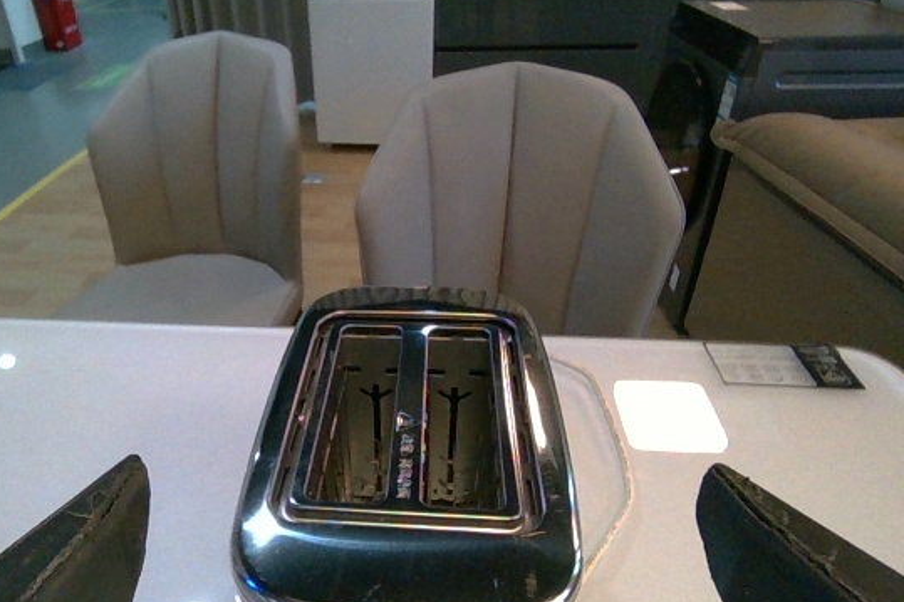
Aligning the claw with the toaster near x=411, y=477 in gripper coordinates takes 0.012 meters to the right and 0.142 meters down.
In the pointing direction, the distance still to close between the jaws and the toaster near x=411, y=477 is 0.159 meters.
